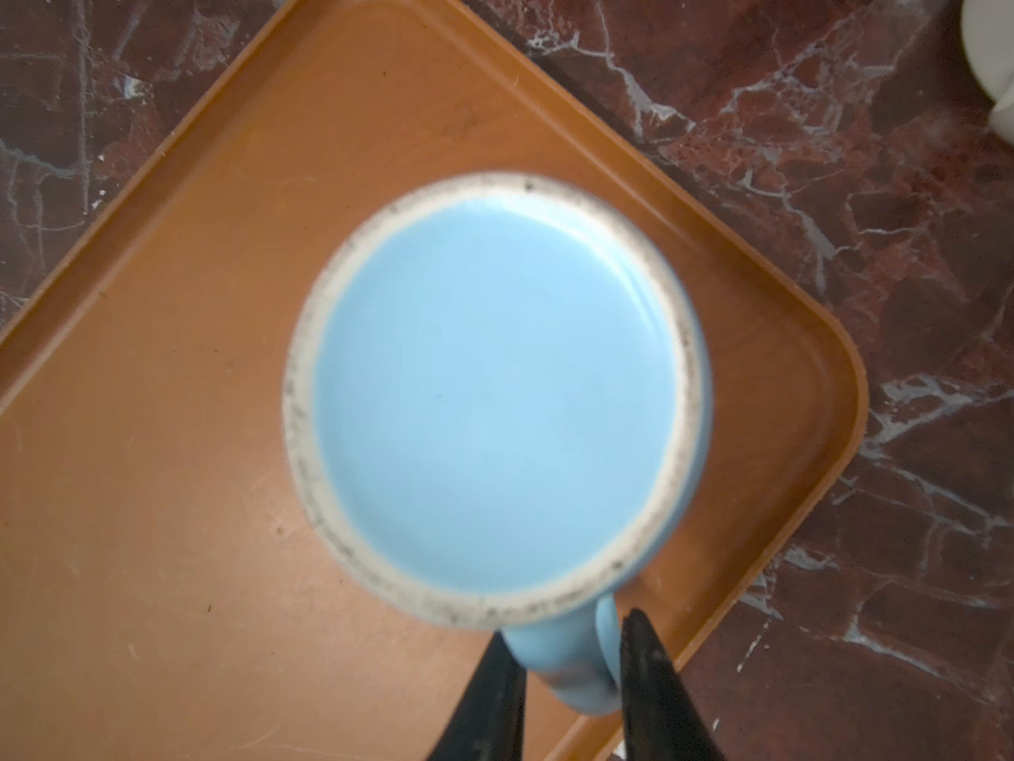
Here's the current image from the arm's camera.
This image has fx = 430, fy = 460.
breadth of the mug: 0.059 m.
